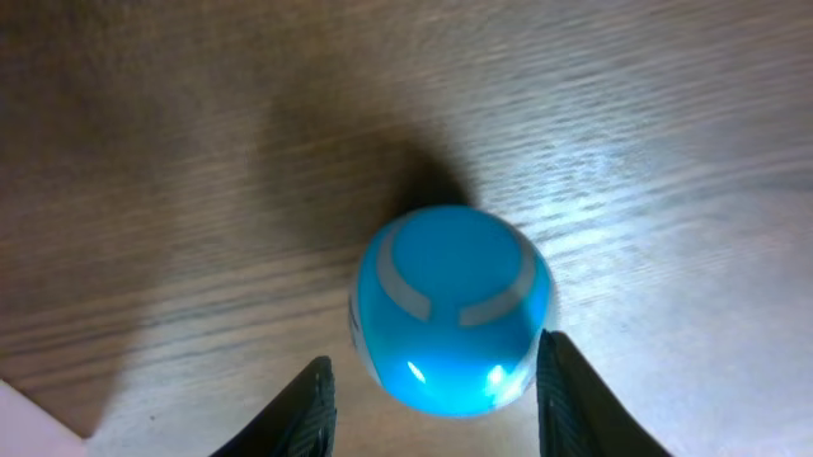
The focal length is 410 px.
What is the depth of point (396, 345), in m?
0.10
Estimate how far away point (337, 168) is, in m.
0.13
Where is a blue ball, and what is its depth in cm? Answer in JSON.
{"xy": [450, 293], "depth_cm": 9.7}
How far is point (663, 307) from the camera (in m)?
0.19
